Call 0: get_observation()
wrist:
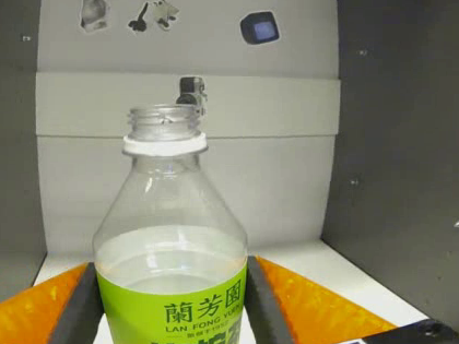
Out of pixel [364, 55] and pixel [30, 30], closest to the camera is pixel [30, 30].
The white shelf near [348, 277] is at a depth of 37.0 cm.
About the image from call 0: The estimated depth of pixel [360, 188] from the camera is 38.6 cm.
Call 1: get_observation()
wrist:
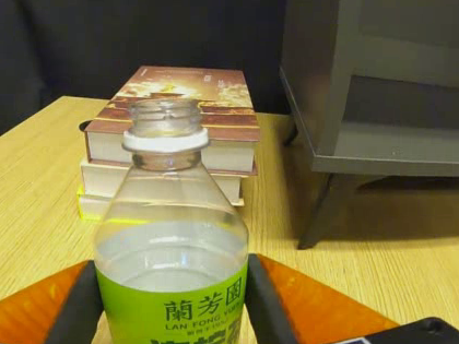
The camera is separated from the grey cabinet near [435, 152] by 27.8 cm.
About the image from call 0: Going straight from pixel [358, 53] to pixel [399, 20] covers 7.8 cm.
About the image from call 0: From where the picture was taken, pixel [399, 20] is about 28.6 cm away.
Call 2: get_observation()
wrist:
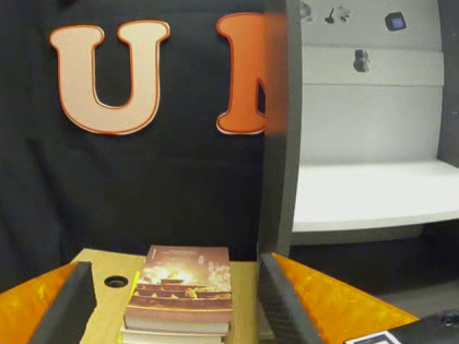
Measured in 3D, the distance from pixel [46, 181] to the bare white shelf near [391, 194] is 90.2 cm.
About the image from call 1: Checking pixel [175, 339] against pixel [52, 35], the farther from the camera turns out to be pixel [52, 35].
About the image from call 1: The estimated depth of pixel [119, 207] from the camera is 12.3 cm.
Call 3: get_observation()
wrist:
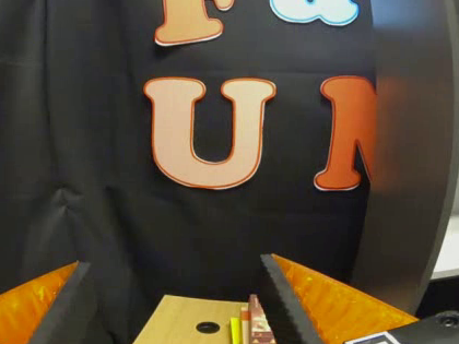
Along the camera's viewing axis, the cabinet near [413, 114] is 49.9 cm out.
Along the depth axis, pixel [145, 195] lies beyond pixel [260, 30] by 15.0 cm.
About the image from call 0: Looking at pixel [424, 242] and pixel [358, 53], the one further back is pixel [358, 53].
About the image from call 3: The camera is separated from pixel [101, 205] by 96.6 cm.
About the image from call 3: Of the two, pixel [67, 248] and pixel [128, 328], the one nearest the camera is pixel [67, 248].
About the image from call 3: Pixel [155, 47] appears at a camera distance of 85.1 cm.
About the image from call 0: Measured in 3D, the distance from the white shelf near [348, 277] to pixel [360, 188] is 11.6 cm.
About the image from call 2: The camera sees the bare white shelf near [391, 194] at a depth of 47.8 cm.
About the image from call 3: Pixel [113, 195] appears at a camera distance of 98.4 cm.
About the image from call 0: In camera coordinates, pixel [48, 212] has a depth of 35.9 cm.
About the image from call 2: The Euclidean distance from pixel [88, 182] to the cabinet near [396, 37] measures 86.5 cm.
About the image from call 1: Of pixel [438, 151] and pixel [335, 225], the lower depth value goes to pixel [438, 151].
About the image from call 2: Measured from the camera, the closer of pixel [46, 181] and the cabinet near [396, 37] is the cabinet near [396, 37].
